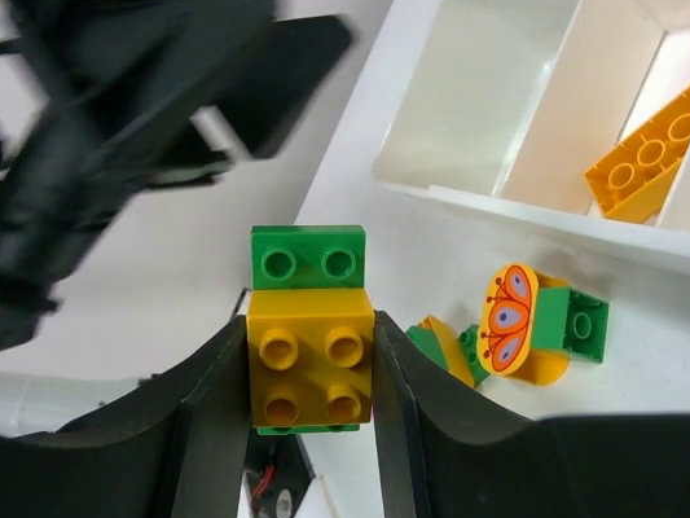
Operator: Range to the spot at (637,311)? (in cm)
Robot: 24.9
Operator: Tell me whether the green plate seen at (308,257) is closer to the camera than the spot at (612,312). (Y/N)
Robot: Y
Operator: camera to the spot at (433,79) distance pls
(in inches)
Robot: 13.2
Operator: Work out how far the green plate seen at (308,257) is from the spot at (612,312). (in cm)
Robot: 19.2
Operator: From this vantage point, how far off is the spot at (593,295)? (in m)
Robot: 0.273
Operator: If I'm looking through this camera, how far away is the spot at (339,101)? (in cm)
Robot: 75.0
